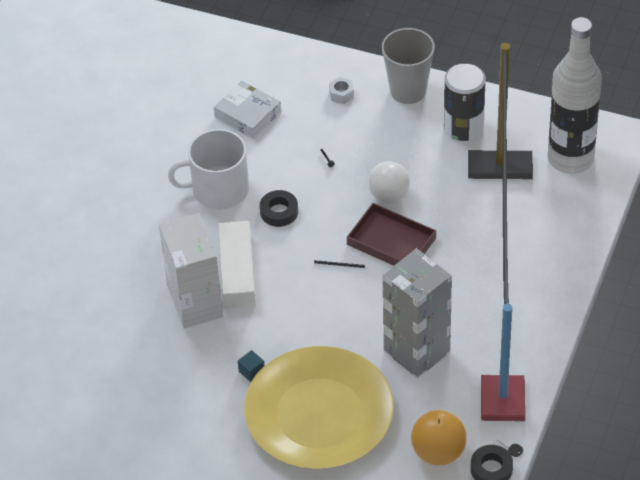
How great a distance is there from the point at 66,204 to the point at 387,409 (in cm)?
66.6

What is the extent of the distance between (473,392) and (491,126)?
1.767ft

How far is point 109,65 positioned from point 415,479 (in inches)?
38.69

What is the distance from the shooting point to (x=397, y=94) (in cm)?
369.4

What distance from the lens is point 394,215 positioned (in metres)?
3.536

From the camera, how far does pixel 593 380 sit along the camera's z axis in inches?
171.47

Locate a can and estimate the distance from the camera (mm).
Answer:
(464, 102), 3574 mm

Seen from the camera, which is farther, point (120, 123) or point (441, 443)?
point (120, 123)

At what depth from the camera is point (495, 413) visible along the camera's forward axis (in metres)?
3.287

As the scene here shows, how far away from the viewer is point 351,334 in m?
3.407

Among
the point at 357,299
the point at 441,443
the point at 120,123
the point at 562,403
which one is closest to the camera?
the point at 441,443

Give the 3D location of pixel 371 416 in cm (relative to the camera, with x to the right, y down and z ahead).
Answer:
(7.6, 26.1, 329.7)

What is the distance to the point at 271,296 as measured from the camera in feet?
11.349

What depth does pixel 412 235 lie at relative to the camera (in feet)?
11.561

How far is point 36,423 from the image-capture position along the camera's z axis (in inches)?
130.75

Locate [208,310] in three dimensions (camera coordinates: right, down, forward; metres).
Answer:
(-0.171, 0.108, 3.410)

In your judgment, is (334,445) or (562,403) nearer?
(334,445)

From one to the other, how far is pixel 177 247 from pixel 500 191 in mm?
567
